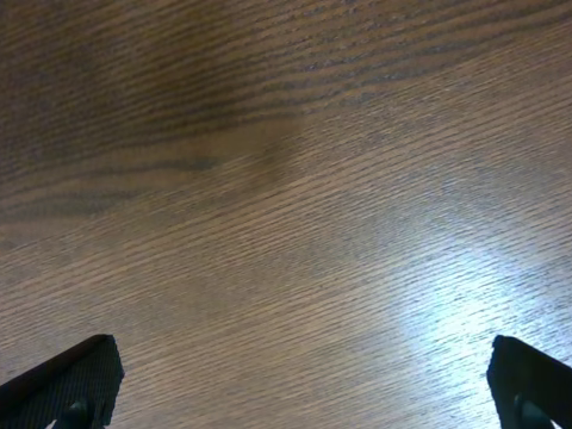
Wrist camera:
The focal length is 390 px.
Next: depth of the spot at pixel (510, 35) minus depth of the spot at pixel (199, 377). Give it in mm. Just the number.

-31

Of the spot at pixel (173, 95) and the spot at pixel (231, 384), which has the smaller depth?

spot at pixel (173, 95)

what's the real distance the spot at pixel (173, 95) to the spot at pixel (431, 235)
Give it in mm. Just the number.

128

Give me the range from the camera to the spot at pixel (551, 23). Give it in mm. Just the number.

156

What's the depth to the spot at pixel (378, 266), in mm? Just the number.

176

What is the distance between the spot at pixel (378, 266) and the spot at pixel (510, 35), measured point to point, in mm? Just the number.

113

